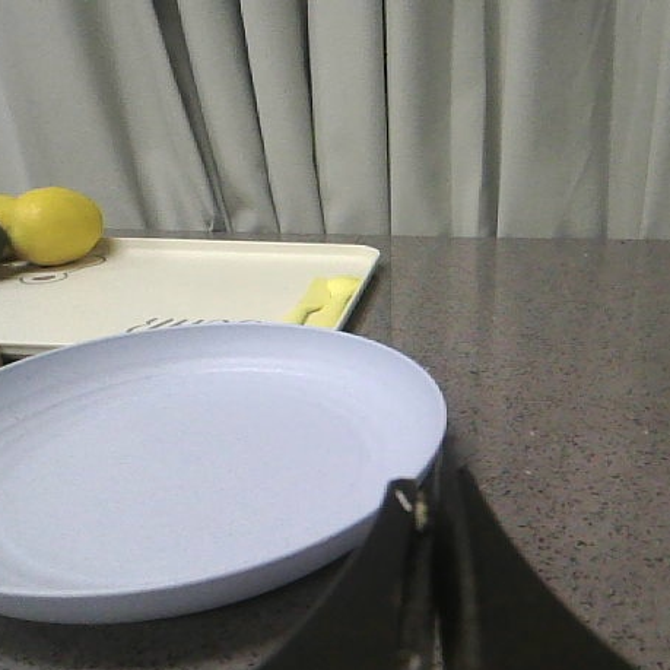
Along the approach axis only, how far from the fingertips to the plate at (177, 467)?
approximately 0.182m
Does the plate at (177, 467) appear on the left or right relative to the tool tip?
left
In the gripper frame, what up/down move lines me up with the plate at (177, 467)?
down 0.098m
